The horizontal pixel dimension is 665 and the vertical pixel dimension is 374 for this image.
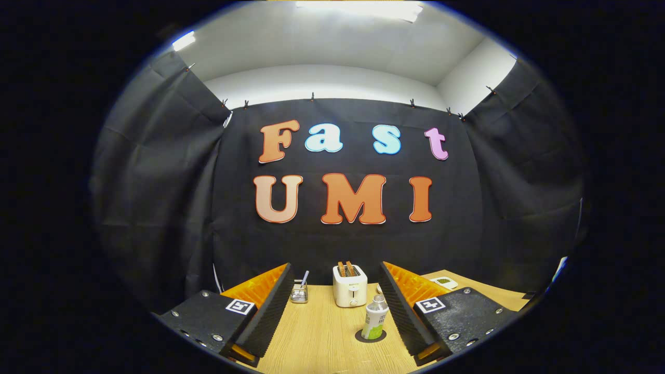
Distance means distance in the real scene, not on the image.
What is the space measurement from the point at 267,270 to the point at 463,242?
4.111 feet

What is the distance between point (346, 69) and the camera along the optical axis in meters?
2.01

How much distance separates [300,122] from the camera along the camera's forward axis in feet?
3.39

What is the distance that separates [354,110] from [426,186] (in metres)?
0.77

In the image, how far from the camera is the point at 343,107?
108.4 cm

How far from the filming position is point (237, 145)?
958 millimetres

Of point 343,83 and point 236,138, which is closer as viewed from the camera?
point 236,138

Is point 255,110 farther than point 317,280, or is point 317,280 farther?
point 255,110

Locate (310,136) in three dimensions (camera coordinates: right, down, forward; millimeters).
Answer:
(-160, -399, 985)

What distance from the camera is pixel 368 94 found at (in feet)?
6.22

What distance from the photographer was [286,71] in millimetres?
1874

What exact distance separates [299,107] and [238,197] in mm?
840

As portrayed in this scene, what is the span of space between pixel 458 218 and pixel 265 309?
120.2 cm

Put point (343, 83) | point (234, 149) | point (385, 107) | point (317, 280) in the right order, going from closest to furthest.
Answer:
point (317, 280)
point (234, 149)
point (385, 107)
point (343, 83)

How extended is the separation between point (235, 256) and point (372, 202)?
2.815ft

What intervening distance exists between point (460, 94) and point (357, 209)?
9.161 ft

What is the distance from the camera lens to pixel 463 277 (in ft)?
2.00

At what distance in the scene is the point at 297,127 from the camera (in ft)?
3.33

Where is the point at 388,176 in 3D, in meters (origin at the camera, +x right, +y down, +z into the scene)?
(0.291, -0.109, 0.932)

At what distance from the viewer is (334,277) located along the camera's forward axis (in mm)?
602

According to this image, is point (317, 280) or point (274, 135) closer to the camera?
point (317, 280)

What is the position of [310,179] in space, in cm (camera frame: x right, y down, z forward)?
(-14.4, -8.8, 90.9)

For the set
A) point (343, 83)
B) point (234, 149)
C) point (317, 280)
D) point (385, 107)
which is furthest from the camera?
point (343, 83)
